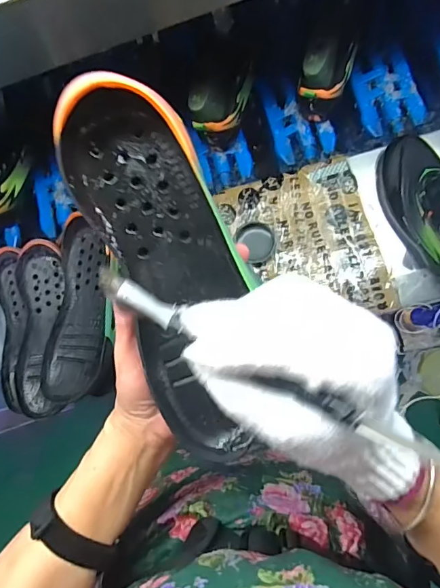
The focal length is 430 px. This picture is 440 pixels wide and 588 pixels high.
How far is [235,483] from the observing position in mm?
393

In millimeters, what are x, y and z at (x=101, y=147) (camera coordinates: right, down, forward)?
(-74, -91, 268)

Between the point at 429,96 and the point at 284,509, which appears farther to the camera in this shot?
the point at 429,96

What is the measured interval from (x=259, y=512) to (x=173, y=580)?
0.411ft

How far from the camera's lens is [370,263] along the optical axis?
2.015ft

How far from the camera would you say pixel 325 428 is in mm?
215

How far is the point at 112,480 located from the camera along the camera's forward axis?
0.330 m

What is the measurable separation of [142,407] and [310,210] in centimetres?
42.3

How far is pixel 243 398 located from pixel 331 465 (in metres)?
0.060

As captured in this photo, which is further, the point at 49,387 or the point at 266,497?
the point at 49,387

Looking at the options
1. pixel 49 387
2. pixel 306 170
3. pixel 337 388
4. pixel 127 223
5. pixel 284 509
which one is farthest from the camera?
pixel 306 170

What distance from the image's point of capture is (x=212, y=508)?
0.381 m

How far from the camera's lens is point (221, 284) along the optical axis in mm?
298

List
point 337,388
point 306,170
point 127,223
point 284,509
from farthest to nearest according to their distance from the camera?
point 306,170, point 284,509, point 127,223, point 337,388

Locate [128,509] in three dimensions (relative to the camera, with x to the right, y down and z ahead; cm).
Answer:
(-7.2, 17.0, 33.9)

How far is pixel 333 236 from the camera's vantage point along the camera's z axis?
0.628 m

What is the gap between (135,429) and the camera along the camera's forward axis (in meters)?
0.329

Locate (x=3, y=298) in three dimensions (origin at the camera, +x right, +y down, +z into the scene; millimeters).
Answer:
(-335, 7, 666)

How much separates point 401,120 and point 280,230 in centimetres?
26.0

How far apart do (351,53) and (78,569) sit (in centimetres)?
68.5

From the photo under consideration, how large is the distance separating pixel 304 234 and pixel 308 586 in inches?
18.64

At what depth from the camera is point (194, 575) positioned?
26.1 cm

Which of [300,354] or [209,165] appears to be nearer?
[300,354]
